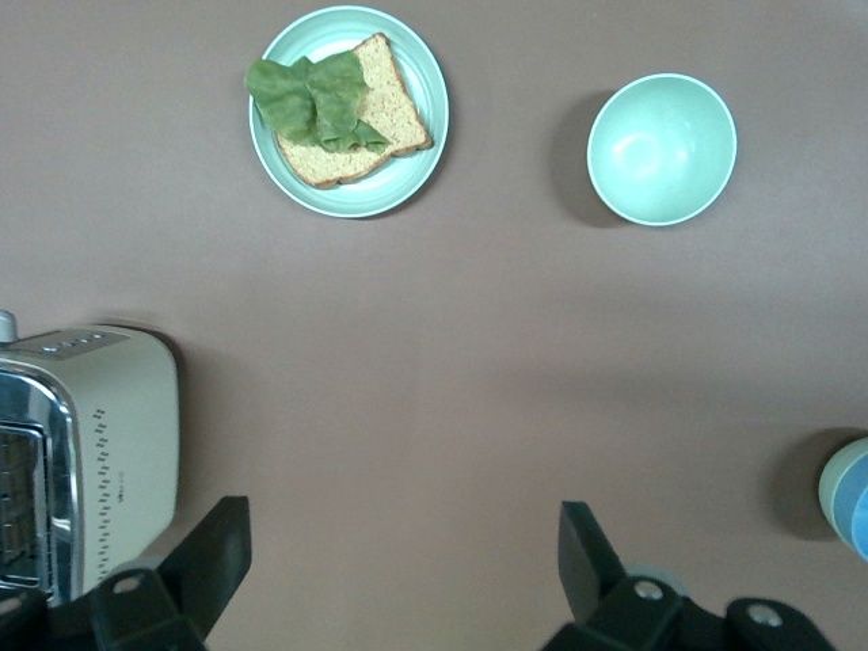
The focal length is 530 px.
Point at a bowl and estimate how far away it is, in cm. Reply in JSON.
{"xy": [661, 143], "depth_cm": 51.5}
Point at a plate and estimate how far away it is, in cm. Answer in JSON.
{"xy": [330, 30], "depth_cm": 51.5}
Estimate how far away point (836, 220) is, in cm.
53.2
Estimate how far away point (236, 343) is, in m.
0.587
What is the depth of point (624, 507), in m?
0.598
